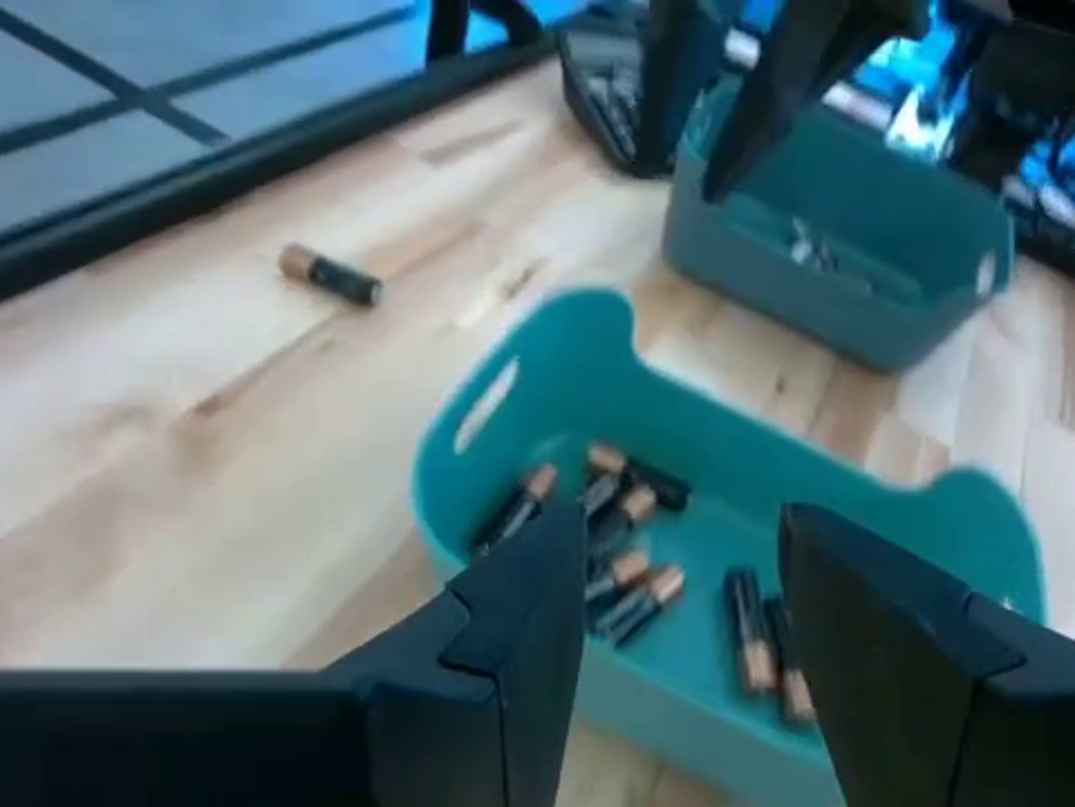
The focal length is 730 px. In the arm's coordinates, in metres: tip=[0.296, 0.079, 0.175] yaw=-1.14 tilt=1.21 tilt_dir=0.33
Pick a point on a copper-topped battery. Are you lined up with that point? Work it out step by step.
Copper-topped battery: at (740, 581)
Where the gripper would land if lowered straight down: below the image
Gap right in the image: about 0.077 m
Gap up in the image: about 0.105 m
Image right, in the arm's axes = (cos(yaw), sin(yaw)) = (cos(-1.14), sin(-1.14)) = (0.418, -0.909)
Image up, in the arm's axes = (-sin(yaw), cos(yaw)) = (0.909, 0.418)
Move = gap right * image right + gap up * image up = 0.077 * (0.418, -0.909) + 0.105 * (0.909, 0.418) = (0.128, -0.026) m
Goal = tip + move = (0.296, 0.079) + (0.128, -0.026) = (0.424, 0.053) m
Distance to move = sqrt(0.128^2 + (-0.026)^2) = 0.131 m
Lined up (within 0.02 m)? 0.131 >= 0.02, so no
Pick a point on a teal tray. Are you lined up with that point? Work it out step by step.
Teal tray: at (561, 391)
Where the gripper would land if lowered straight down: below the image
Gap right in the image: about -0.006 m
Gap up in the image: about 0.167 m
Image right, in the arm's axes = (cos(yaw), sin(yaw)) = (cos(-1.14), sin(-1.14)) = (0.418, -0.909)
Image up, in the arm's axes = (-sin(yaw), cos(yaw)) = (0.909, 0.418)
Move = gap right * image right + gap up * image up = -0.006 * (0.418, -0.909) + 0.167 * (0.909, 0.418) = (0.149, 0.075) m
Goal = tip + move = (0.296, 0.079) + (0.149, 0.075) = (0.445, 0.154) m
Distance to move = sqrt(0.149^2 + 0.075^2) = 0.167 m
Lined up (within 0.02 m)? 0.167 >= 0.02, so no
